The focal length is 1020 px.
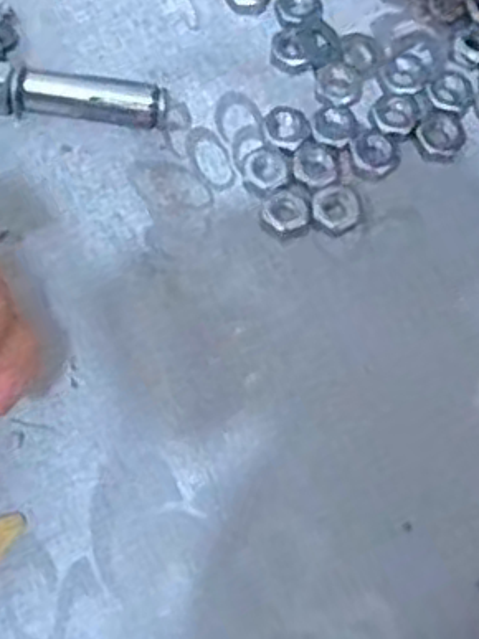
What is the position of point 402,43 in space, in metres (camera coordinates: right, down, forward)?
(0.049, -0.083, 0.303)

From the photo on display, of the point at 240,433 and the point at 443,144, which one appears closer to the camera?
the point at 240,433

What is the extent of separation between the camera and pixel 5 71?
0.282 m

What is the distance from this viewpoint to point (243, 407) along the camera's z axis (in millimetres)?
267

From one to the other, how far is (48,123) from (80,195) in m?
0.025

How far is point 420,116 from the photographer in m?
0.293

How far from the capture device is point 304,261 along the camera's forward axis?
28.1cm

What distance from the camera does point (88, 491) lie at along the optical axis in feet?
0.839

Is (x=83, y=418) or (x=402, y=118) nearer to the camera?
(x=83, y=418)

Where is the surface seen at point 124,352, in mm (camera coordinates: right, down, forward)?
(-30, 9, 270)

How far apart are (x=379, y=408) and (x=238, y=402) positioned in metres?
0.036

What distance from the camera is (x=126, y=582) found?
0.818ft

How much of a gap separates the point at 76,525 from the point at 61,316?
0.181 ft

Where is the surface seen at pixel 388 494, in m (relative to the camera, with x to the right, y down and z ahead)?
(0.037, 0.043, 0.261)

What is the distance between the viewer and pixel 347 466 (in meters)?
0.263

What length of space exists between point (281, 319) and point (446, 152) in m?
0.069

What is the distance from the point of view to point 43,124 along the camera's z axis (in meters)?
0.290

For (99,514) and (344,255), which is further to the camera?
(344,255)

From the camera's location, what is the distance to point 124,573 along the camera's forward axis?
0.819 ft

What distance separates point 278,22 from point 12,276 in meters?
0.111

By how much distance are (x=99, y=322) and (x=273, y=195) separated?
0.060 meters
